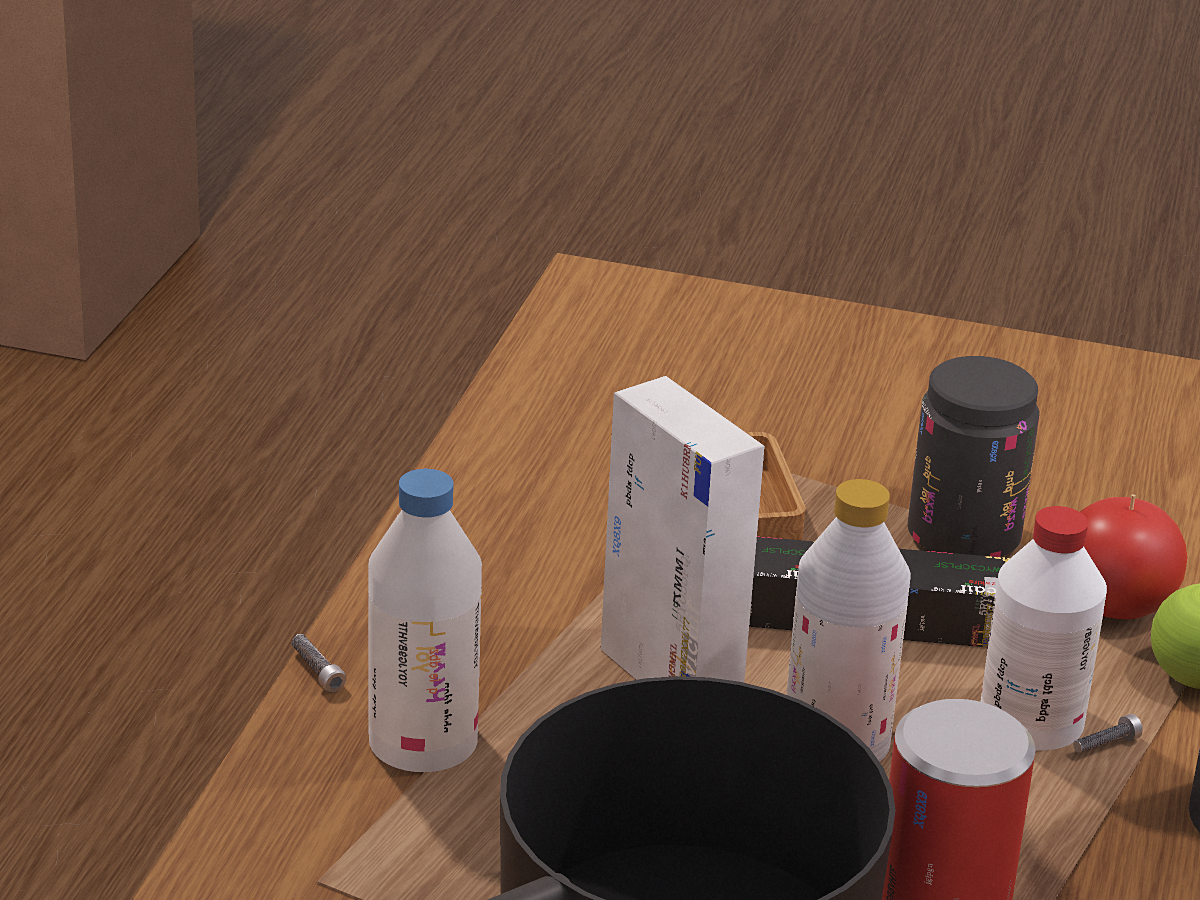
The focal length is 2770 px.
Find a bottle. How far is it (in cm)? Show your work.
Position in the image: (424, 632)
Endpoints: (368, 620), (480, 620)
Span in pixels = 480 - 368 = 112 px
Actual span ≈ 6.3 cm
Distance = focal length × actual span / span in pixels = 2770 × 6.3 / 112 = 155.8 cm
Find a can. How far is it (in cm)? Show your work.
Position in the image: (958, 802)
Endpoints: (894, 797), (1026, 805)
Span in pixels = √((1026 - 894)² + (805 - 797)²) = 132 px
Actual span ≈ 6.9 cm
Distance = focal length × actual span / span in pixels = 2770 × 6.9 / 132 = 144.8 cm
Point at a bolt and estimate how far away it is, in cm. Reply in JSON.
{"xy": [320, 665], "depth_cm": 165.7}
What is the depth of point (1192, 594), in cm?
167.4
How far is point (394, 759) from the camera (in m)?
1.589
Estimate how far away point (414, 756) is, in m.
1.583
